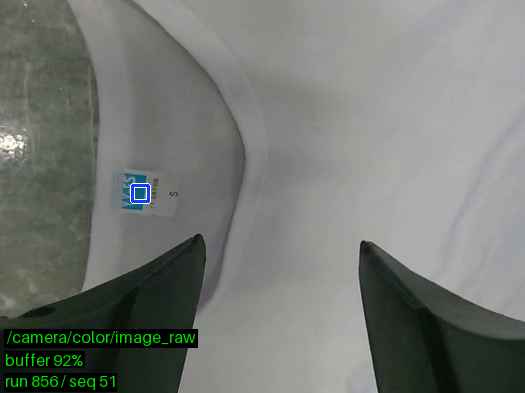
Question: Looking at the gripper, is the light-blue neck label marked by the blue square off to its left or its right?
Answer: left

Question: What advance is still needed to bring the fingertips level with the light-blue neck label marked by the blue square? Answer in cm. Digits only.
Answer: 3.8

